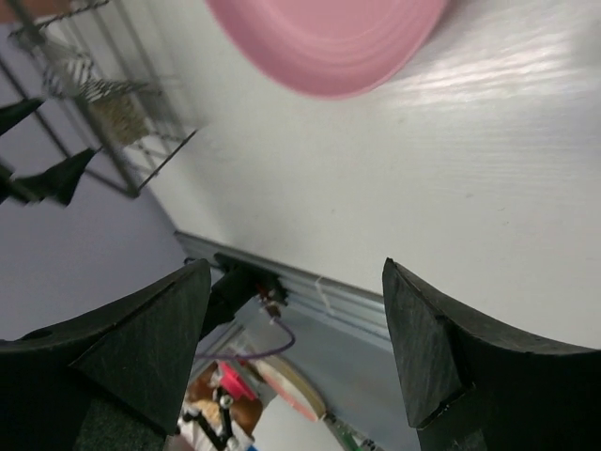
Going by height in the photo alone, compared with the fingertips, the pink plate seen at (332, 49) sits higher.
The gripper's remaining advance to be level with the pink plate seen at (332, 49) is 16.5 cm.
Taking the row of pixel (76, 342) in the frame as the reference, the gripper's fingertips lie above it.
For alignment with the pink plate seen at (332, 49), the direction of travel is right.
